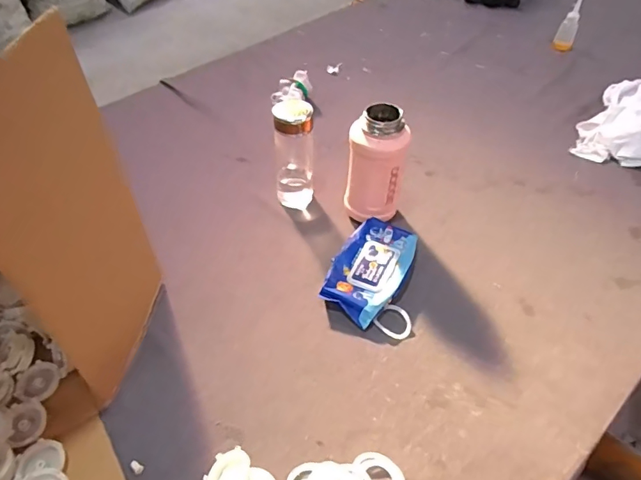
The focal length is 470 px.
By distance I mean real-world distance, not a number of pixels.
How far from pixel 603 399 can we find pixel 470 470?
23.1 centimetres

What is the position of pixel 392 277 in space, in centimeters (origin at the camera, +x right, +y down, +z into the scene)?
(11.4, 6.1, 76.5)

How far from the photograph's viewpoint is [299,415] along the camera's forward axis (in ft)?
2.10

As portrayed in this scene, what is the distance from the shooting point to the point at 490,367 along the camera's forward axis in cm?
68.2

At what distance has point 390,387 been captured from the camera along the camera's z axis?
26.36 inches

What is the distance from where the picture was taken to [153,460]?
591mm

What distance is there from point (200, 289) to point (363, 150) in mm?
359

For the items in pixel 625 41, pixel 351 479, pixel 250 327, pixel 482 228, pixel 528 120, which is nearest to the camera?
pixel 351 479

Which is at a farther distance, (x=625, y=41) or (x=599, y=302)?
(x=625, y=41)

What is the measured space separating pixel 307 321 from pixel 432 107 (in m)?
0.69

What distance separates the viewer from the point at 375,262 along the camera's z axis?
0.79 meters

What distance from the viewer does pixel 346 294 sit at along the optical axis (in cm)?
74.5

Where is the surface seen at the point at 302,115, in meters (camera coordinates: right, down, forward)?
(-0.031, -0.212, 0.793)

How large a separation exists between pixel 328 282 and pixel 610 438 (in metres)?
0.84

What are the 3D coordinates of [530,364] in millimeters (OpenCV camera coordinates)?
(313, 187, 721)

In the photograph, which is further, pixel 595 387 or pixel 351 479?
pixel 595 387

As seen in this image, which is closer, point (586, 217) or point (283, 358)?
point (283, 358)

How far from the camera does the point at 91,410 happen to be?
64.0 centimetres

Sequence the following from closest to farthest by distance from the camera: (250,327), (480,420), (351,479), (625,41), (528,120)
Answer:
(351,479) < (480,420) < (250,327) < (528,120) < (625,41)

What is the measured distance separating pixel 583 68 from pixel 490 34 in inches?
11.97

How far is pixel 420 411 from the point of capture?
0.65 meters

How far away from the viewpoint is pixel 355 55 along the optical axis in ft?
4.42

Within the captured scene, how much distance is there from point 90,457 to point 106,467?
0.03 meters
